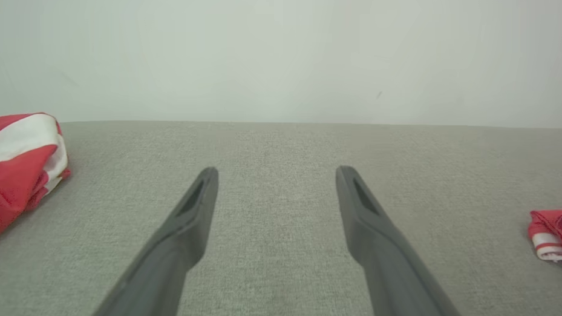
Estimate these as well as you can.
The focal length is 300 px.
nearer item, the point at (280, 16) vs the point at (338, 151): the point at (338, 151)
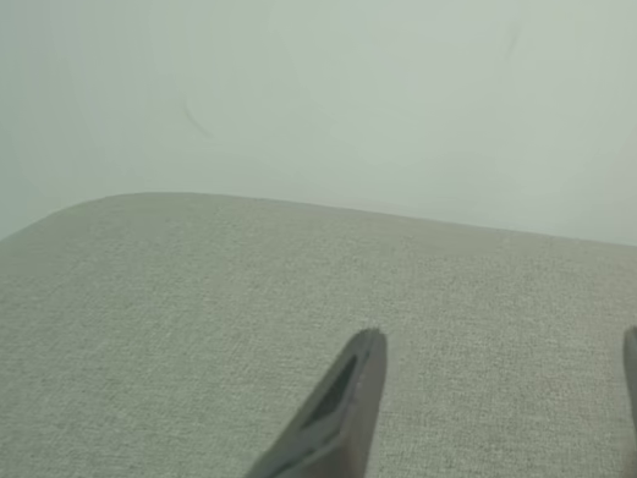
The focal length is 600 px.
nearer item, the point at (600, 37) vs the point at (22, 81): the point at (600, 37)
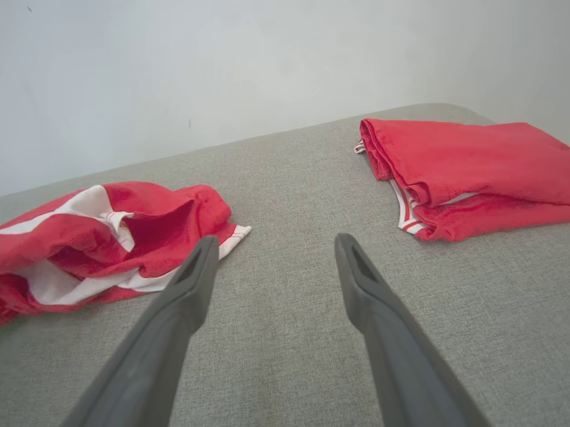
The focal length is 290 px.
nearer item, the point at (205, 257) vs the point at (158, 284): the point at (205, 257)
